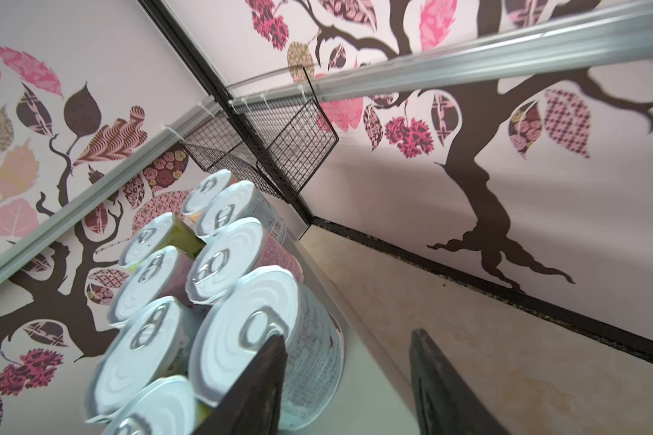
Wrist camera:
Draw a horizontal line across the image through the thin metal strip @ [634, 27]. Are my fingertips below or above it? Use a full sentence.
The fingertips appear below the thin metal strip @ [634, 27] in the image.
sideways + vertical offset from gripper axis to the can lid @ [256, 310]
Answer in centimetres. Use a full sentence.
To line the gripper up with the can lid @ [256, 310] in its own frame, it should move 5.3 cm to the left and 3.6 cm down.
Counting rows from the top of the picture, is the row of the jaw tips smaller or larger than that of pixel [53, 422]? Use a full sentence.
The row number is smaller for the jaw tips.
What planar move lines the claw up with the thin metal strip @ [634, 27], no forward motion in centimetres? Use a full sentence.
The alignment correction needed for the thin metal strip @ [634, 27] in the gripper's own frame is 20.1 cm to the right and 11.0 cm up.
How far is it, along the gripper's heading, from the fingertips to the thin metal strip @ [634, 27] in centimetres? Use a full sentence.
The thin metal strip @ [634, 27] lies ahead of the gripper tips, along the gripper axis, by 14.0 cm.
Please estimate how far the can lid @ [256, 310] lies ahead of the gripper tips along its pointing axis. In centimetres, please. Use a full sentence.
In the gripper's forward direction, the gap from the tips to the can lid @ [256, 310] measures 4.6 cm.
